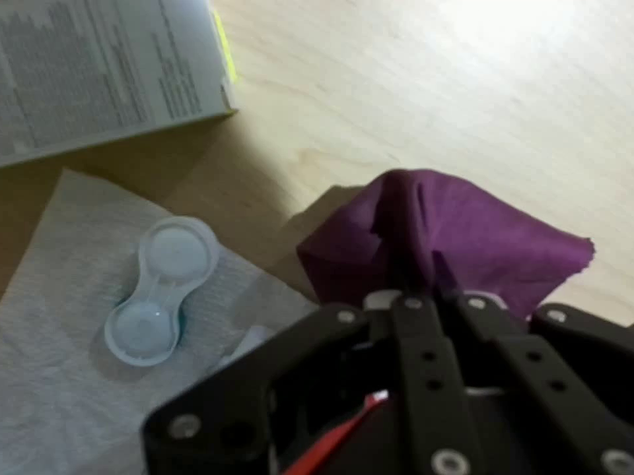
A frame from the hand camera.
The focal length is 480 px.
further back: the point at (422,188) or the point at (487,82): The point at (487,82)
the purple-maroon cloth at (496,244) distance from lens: 0.158 m
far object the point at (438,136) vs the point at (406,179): The point at (438,136)
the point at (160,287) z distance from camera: 0.199 m
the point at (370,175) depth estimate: 0.206 m
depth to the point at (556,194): 0.211 m
